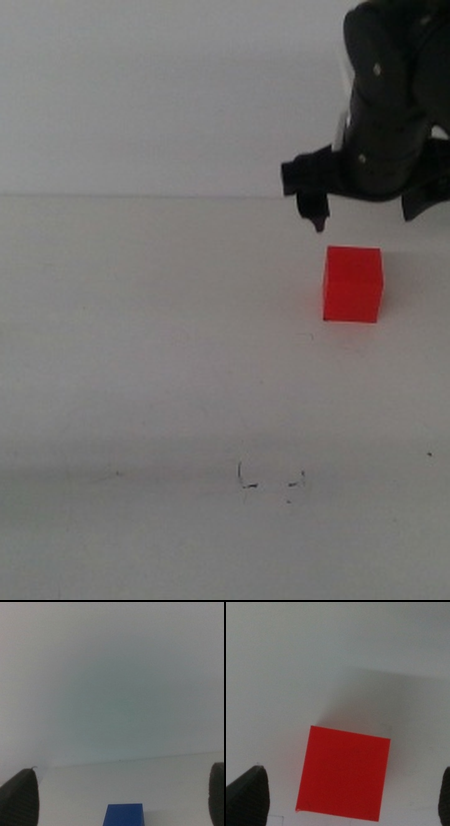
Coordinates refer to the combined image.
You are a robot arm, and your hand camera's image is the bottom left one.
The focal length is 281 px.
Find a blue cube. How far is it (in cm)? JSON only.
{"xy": [125, 814], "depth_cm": 38.3}
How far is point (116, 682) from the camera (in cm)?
60.1
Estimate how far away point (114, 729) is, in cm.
63.6
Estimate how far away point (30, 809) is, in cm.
10.9
